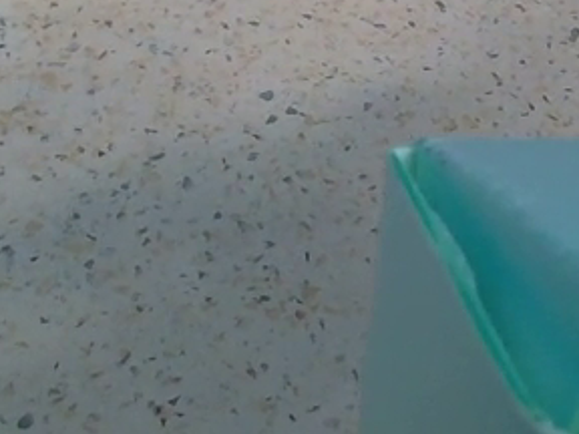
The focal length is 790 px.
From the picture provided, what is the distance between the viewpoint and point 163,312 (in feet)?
0.637

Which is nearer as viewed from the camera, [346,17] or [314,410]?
[314,410]

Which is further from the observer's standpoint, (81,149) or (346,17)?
(346,17)

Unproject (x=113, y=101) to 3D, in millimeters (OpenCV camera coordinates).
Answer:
(-48, -32, 229)

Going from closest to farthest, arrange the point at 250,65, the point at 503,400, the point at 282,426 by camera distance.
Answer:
the point at 503,400 → the point at 282,426 → the point at 250,65

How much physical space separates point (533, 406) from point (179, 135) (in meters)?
0.184

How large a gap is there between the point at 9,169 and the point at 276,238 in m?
0.071

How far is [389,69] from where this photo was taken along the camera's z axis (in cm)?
24.4

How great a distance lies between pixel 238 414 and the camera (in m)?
0.181

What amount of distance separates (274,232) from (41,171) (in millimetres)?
62

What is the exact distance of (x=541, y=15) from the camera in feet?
0.863

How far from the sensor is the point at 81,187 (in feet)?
0.698

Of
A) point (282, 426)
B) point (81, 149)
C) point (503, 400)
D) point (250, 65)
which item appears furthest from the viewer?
point (250, 65)

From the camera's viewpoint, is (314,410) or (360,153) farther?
(360,153)

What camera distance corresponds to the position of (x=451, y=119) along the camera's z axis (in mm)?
234

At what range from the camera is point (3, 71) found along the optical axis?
0.764 ft

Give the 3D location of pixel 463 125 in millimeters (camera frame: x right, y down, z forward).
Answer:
(52, -28, 233)

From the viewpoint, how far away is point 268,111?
231 millimetres

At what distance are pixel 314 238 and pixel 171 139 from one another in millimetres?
49

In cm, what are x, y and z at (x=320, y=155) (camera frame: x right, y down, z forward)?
(0.9, -1.7, 22.3)

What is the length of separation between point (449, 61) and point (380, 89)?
1.05 inches

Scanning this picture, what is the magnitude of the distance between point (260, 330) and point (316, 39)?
10.1cm

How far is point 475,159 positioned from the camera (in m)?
0.070
